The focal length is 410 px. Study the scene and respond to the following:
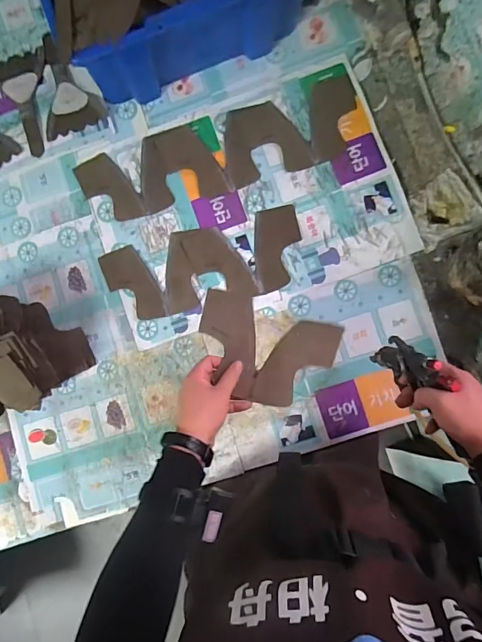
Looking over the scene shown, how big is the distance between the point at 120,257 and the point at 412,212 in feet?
1.68

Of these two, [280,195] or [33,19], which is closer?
[280,195]

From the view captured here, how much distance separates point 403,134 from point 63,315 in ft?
2.23

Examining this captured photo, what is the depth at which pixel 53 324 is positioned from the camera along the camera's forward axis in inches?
28.57

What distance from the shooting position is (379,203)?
74.6 centimetres

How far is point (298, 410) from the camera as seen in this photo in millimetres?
699

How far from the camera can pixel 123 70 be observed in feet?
2.37

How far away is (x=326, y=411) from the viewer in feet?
2.29

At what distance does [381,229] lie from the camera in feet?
2.42

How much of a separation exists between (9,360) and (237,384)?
367 mm

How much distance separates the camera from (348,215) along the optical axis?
0.74 metres

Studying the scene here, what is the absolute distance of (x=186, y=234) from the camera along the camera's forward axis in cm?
74.7

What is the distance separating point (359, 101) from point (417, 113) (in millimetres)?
102

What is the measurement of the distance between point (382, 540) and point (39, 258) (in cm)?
70.9

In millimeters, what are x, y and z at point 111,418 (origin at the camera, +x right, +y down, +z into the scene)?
(-230, 173, 710)

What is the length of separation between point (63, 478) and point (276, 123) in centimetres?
74.1

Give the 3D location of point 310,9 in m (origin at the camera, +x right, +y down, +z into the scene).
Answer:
(0.123, -0.565, 0.812)

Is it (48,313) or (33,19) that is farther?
(33,19)

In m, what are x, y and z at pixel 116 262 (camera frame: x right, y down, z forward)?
(-0.221, -0.101, 0.731)

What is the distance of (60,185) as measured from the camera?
0.78 m

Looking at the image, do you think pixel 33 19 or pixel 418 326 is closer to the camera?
pixel 418 326
